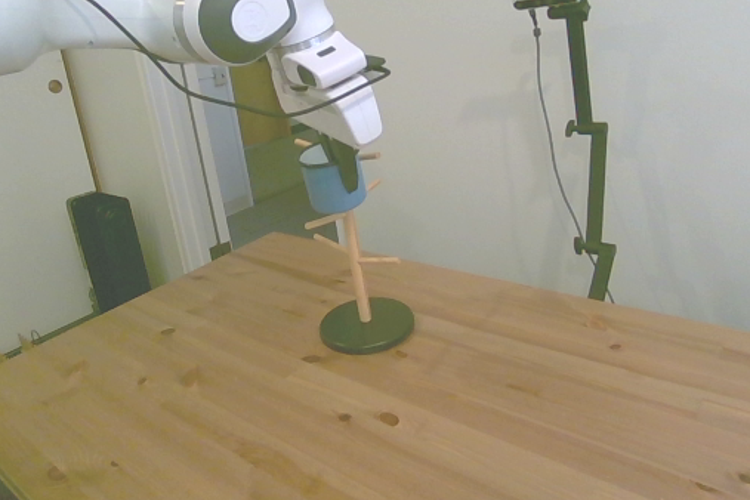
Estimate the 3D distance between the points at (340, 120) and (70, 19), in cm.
28.7
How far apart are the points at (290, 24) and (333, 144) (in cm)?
17.8
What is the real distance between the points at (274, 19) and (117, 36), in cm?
16.6
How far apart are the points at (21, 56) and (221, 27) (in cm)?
17.3
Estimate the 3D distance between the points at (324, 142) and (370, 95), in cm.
13.5
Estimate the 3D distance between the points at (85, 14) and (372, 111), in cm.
30.4
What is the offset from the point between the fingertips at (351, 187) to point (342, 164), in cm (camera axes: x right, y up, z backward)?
-1.1, 3.0, 3.7
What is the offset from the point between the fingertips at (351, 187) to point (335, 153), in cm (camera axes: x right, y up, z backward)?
-2.0, 4.5, 4.1
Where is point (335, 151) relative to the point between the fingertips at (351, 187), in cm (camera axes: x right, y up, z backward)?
-2.0, 4.6, 4.4
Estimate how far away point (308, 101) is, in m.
0.713
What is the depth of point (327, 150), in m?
0.760
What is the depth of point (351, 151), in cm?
74.8
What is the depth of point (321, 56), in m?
0.638
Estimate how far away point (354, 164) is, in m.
0.761
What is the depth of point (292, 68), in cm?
65.2
